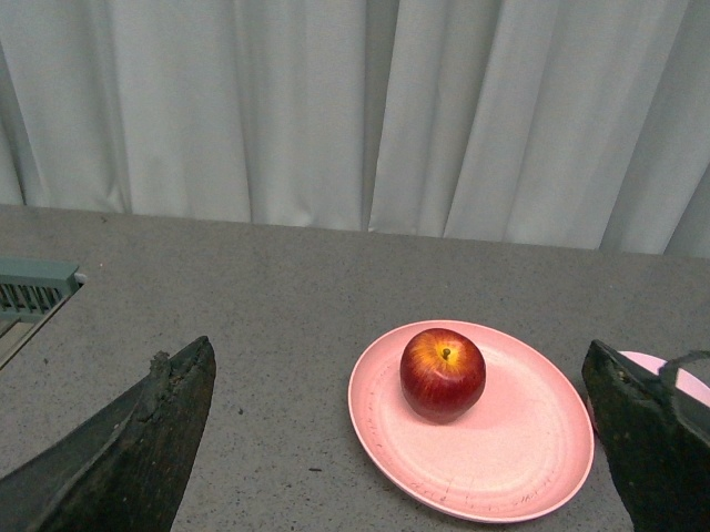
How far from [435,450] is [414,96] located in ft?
1.51

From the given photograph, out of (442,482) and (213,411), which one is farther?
(213,411)

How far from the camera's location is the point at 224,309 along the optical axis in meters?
0.56

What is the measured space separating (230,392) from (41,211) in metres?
0.55

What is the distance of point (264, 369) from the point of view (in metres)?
0.48

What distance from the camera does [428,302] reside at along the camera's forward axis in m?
0.59

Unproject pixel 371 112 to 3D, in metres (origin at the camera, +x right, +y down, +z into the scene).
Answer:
(0.025, -0.239, 0.656)

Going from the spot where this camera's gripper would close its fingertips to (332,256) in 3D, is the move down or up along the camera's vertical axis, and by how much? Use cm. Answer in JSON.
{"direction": "up", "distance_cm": 4.4}

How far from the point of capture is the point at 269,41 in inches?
23.74

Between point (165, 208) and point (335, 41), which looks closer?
point (335, 41)

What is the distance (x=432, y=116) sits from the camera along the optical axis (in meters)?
0.64

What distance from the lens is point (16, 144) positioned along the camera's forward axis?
0.71m

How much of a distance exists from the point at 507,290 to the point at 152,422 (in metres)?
0.61

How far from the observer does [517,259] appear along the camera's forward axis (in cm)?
69.8

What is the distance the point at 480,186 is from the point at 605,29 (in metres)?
0.25

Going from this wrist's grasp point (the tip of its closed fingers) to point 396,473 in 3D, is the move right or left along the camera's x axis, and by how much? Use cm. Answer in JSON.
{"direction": "right", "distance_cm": 2.5}

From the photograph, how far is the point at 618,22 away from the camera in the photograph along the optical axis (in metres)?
0.56

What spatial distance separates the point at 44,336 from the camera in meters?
0.50

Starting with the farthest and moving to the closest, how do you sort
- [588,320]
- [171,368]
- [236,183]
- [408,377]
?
1. [236,183]
2. [588,320]
3. [408,377]
4. [171,368]

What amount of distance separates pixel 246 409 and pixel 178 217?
43.7cm

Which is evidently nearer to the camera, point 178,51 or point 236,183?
point 178,51

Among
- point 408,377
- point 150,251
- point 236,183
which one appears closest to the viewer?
point 408,377

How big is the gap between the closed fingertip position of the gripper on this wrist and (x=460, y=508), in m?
0.31

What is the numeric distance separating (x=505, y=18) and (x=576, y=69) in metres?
0.13

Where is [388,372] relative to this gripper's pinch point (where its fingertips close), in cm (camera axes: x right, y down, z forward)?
(2.6, 8.6, 36.1)

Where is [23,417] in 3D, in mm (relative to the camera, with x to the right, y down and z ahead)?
(-309, 135, 410)

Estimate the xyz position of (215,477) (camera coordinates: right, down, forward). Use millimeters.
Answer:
(-117, 172, 372)
